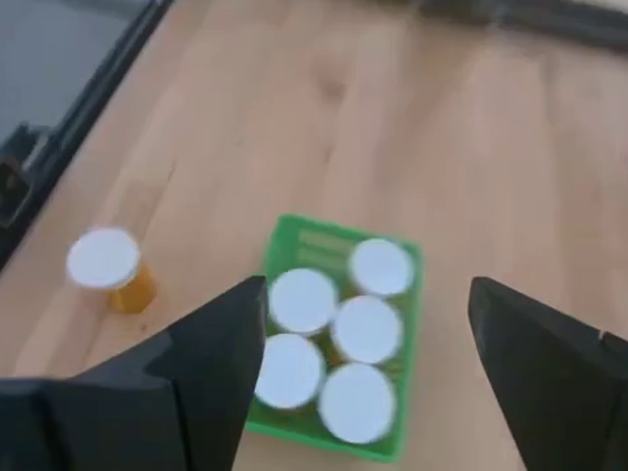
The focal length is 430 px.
3D dist pixel <374, 334> to pixel <34, 292> (inches): 10.5
pixel <425, 100>–the green basket at <302, 245> distance (inches): 10.6
distance camera to the green basket at <302, 245> (inches): 12.7
3D distance between pixel <89, 111> and pixel <537, 386> (inches): 18.4
pixel <374, 334> z-depth (inches): 10.8
